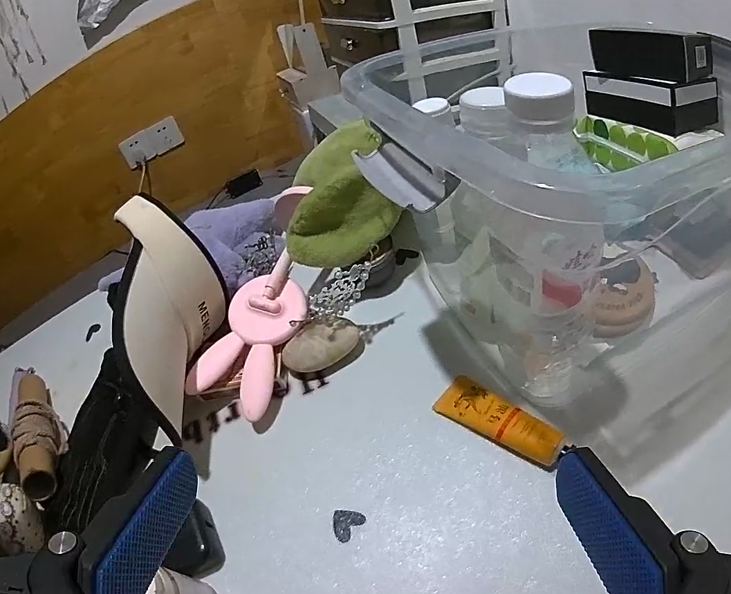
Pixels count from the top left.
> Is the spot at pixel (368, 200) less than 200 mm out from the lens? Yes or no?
no
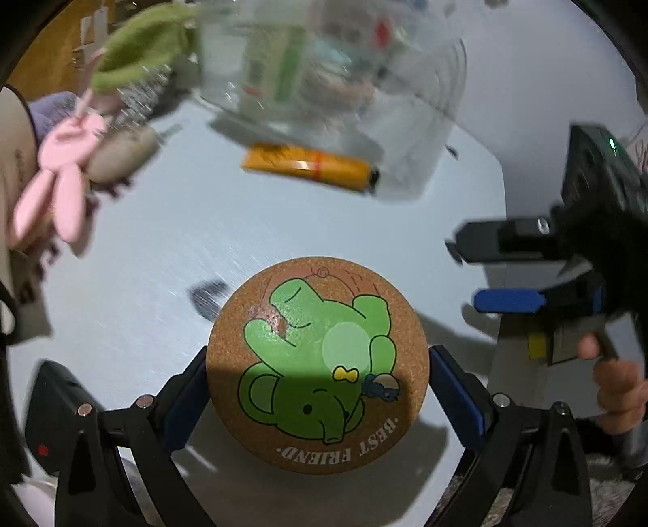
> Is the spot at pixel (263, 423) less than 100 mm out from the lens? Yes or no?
yes
